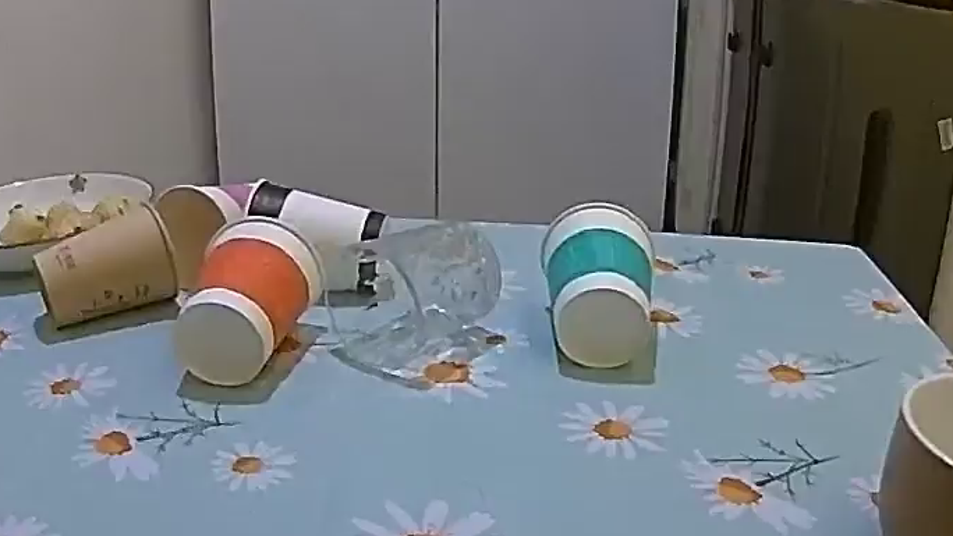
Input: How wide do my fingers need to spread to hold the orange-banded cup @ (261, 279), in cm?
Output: It measures about 6.3 centimeters.
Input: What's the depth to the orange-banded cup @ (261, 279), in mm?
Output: Maybe 478 millimeters.
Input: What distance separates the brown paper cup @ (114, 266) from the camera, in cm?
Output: Depth: 53.5 centimeters.
